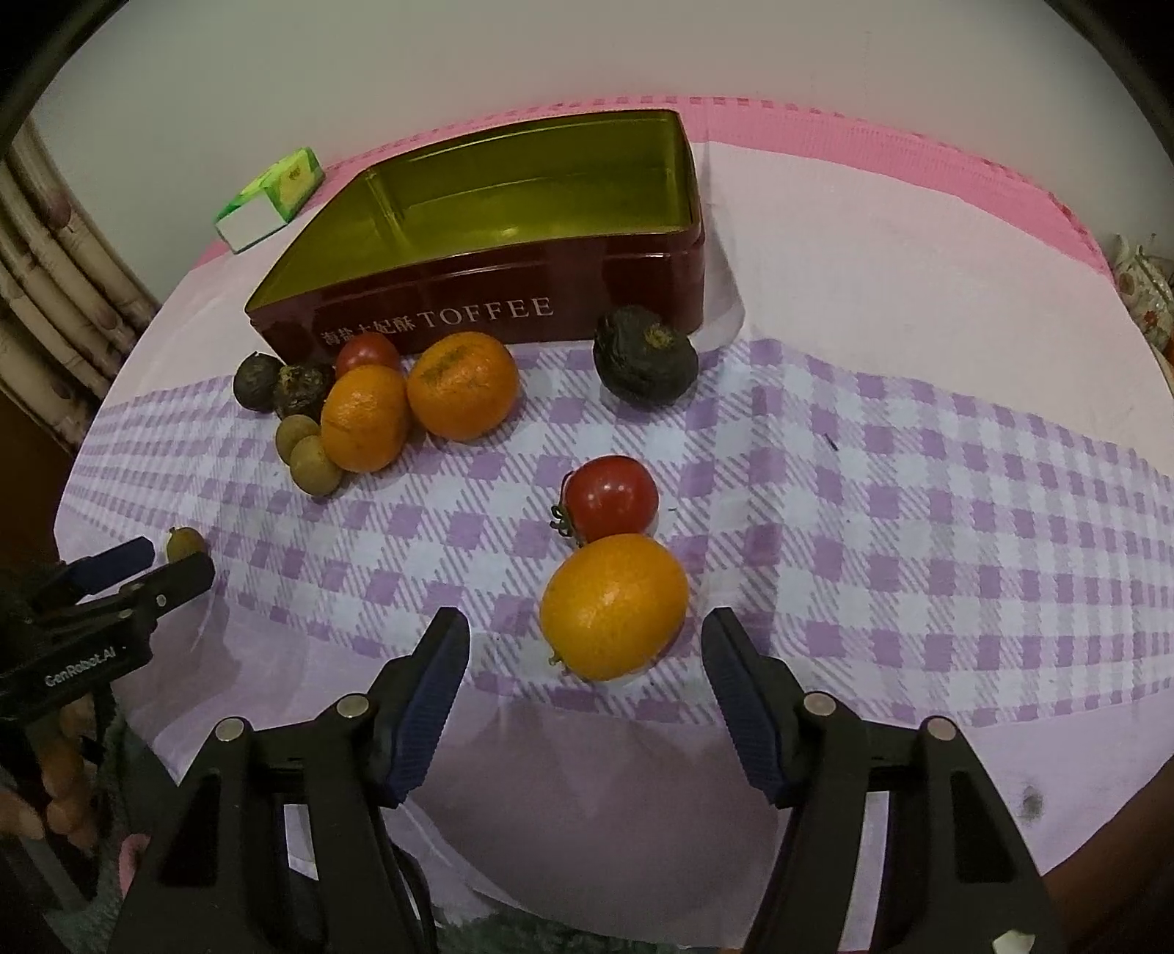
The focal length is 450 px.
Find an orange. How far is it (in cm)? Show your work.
Pixel: (613, 607)
Endpoints: (560, 658), (668, 551)
Apparent size = sqrt((668 - 560)^2 + (658 - 551)^2) = 152 px
True size ≈ 3.9 cm
Distance = focal length * true size / apparent size = 450 * 3.9 / 152 = 11.5 cm
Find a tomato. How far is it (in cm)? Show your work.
Pixel: (609, 498)
Endpoints: (551, 507), (656, 488)
Apparent size = sqrt((656 - 551)^2 + (507 - 488)^2) = 107 px
True size ≈ 3.2 cm
Distance = focal length * true size / apparent size = 450 * 3.2 / 107 = 13.5 cm
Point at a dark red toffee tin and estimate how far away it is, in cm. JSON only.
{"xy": [523, 230], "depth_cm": 23.8}
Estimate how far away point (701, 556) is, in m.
0.138
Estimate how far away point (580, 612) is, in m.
0.108
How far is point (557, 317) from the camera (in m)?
0.177
